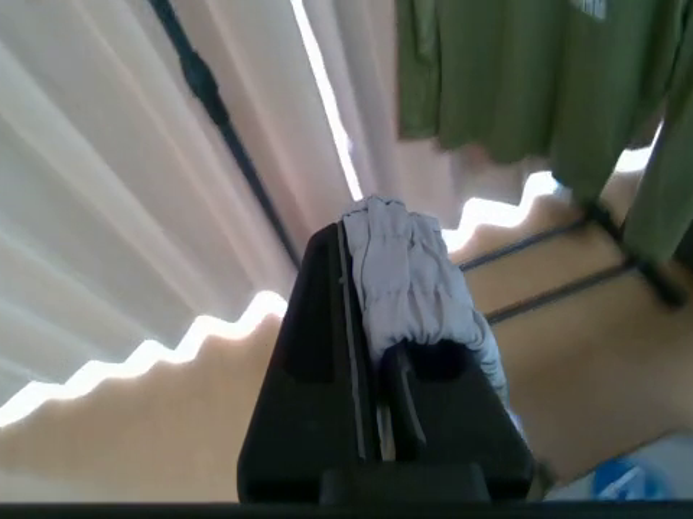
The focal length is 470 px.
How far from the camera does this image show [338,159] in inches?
37.27

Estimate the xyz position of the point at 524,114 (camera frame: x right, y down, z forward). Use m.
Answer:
(0.286, -0.234, 0.776)

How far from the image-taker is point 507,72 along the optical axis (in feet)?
2.366

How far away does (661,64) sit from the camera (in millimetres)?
610

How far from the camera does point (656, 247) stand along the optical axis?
0.836m

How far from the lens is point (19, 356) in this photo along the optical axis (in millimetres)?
1129

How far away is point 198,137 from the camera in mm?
822

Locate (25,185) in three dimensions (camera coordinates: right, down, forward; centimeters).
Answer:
(-56.9, -13.2, 80.5)

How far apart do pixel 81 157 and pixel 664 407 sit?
1.191 metres

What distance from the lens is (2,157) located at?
0.751 m

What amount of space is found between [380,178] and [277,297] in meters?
0.477

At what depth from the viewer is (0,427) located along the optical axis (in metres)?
1.324

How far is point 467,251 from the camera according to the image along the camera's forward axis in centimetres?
126.3

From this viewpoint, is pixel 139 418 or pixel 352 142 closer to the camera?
pixel 352 142

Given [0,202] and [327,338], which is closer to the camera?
[327,338]

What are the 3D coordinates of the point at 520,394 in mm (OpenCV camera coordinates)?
(374, 291, 1039)

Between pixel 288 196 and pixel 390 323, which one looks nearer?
pixel 390 323

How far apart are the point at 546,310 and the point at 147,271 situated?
941 mm

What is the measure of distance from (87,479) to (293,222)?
87.6cm

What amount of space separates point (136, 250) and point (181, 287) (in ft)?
0.568

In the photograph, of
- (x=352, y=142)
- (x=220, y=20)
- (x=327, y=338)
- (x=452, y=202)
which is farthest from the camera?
(x=452, y=202)

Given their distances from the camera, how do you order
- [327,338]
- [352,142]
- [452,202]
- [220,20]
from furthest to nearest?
[452,202]
[352,142]
[220,20]
[327,338]

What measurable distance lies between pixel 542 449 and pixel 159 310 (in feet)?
3.116
